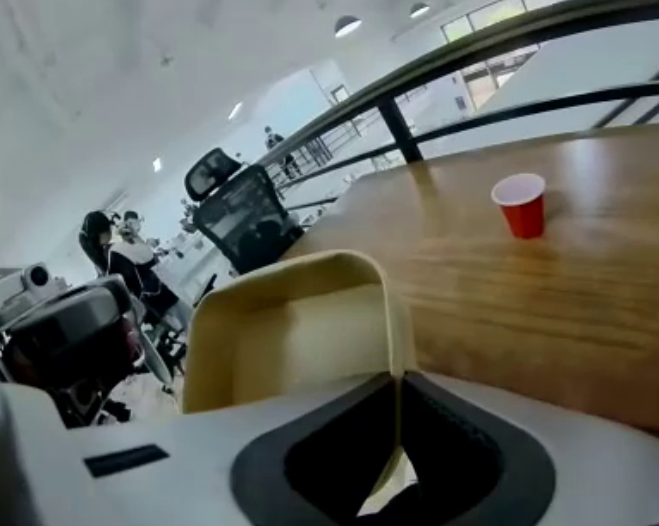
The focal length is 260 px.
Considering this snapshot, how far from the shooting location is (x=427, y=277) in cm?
39.9

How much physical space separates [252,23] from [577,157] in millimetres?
5796

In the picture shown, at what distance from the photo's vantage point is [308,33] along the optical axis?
456.3 cm

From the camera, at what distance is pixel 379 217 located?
2.155ft

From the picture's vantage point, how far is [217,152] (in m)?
1.36

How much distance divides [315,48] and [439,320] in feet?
22.23

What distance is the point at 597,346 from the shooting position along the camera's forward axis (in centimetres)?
16.3

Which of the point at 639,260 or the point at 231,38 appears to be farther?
the point at 231,38

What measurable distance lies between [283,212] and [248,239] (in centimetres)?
25.5

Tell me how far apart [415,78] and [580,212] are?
0.61m

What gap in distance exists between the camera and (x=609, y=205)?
0.23 metres

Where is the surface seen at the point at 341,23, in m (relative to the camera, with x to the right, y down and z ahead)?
(-0.034, -4.483, 3.849)

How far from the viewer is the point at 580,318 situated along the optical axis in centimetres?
19.2

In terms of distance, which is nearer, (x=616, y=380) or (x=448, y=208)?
(x=616, y=380)

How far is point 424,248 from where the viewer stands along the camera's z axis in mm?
452

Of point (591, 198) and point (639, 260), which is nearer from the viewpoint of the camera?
point (639, 260)

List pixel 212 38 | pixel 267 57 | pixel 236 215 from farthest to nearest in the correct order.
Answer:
pixel 267 57
pixel 212 38
pixel 236 215

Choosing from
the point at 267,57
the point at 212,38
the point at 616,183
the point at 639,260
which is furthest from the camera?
the point at 267,57

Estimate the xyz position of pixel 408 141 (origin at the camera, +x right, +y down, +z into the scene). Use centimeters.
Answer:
(26.9, -43.7, 84.3)

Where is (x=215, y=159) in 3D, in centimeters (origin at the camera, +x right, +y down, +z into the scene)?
(-63.9, -55.3, 137.2)

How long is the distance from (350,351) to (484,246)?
317 millimetres

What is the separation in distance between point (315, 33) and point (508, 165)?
6.39m

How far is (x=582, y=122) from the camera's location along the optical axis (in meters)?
1.17
